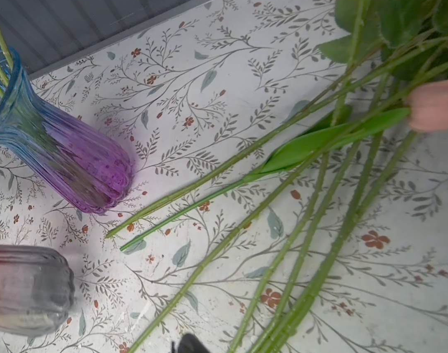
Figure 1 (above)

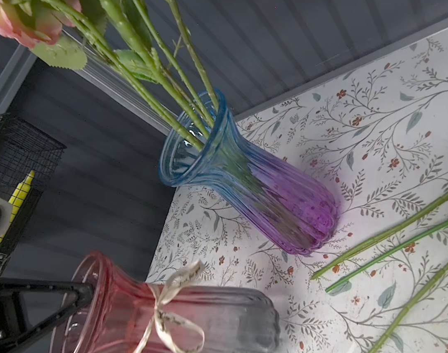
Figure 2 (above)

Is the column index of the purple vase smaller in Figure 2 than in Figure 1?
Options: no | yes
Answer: no
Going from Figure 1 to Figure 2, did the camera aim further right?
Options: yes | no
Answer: no
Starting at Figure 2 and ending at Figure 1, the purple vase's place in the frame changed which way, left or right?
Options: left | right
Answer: left
